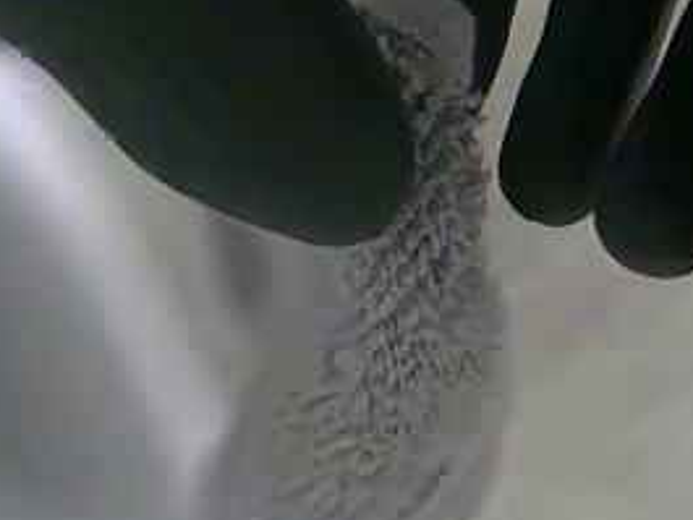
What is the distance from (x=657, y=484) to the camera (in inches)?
21.37

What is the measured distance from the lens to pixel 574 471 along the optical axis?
56.2cm

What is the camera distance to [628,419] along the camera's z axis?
0.556 metres

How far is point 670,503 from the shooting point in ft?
1.765
